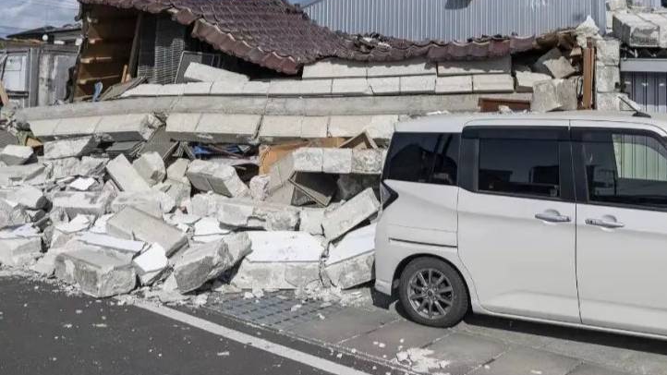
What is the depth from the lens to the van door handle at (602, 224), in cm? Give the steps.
Opposite edges: (585, 220), (623, 226)
True size across the line of sight ≈ 30.2 cm
Size in the image = √((623 − 585)² + (226 − 220)²) = 38 px
Focal length ≈ 680 px
Distance = focal length × true size / size in the image = 680 × 30.2 / 38 = 540.4 cm
